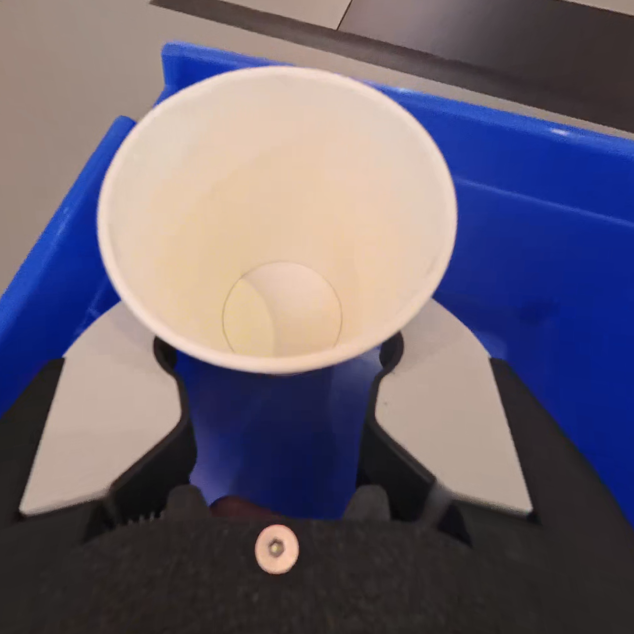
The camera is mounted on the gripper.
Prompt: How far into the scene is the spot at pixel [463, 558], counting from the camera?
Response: 52 mm.

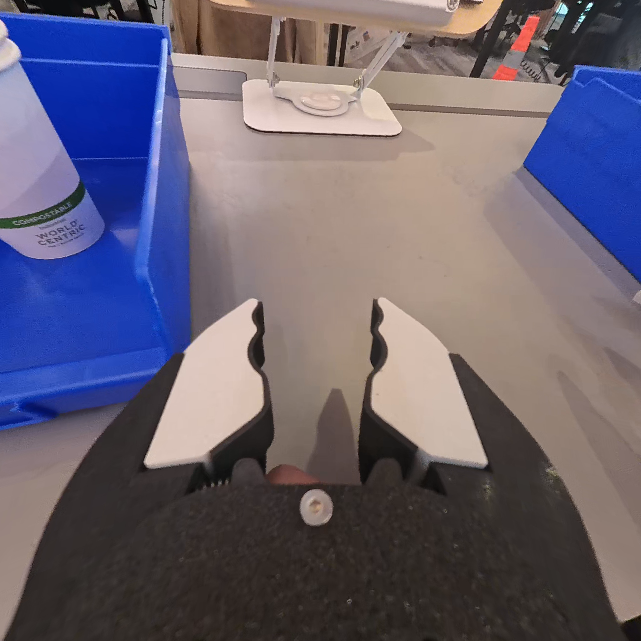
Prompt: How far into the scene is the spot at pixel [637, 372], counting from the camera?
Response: 212 mm.

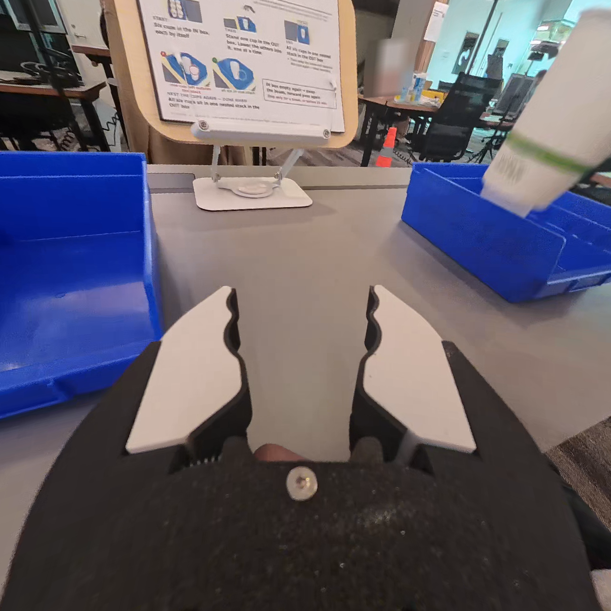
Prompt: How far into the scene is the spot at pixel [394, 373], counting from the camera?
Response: 77 mm.

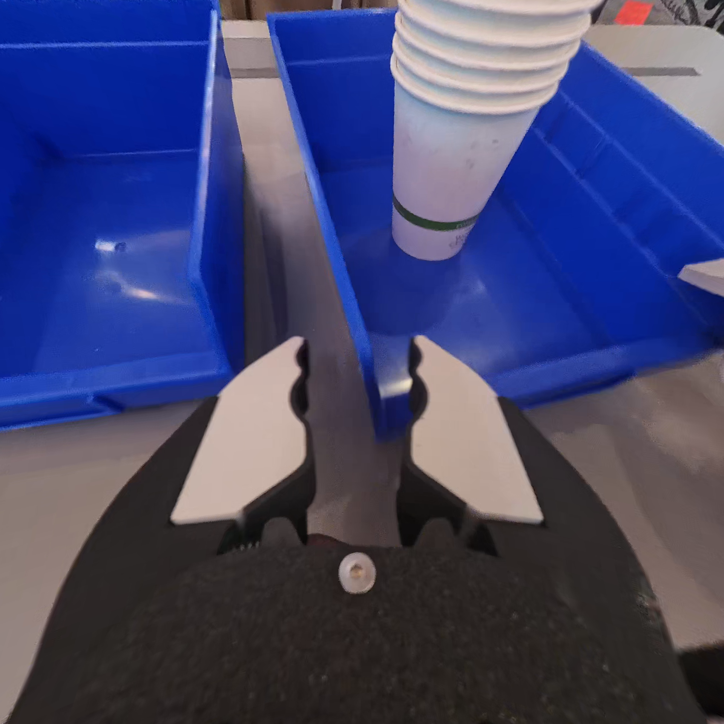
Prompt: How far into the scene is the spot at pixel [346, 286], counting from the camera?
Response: 108 mm.

